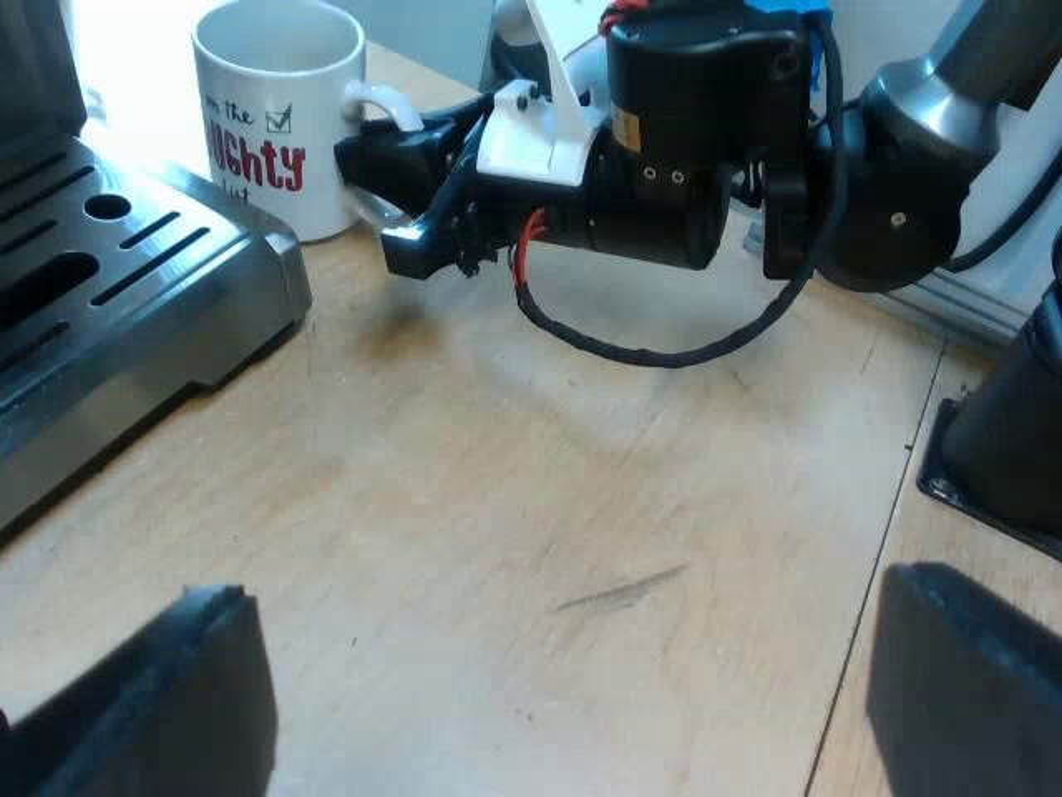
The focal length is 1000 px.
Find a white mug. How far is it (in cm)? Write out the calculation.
Pixel: (274, 117)
Edges: (204, 130), (408, 101)
Size in the image = sqrt((408 - 204)^2 + (130 - 101)^2) = 206 px
Physical size ≈ 10.4 cm
Distance = focal length * physical size / size in the image = 1000 * 10.4 / 206 = 50.5 cm
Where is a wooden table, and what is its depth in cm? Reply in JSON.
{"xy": [581, 515], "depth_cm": 44.5}
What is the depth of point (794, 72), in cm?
34.4
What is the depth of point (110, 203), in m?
0.438
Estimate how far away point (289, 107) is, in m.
0.459
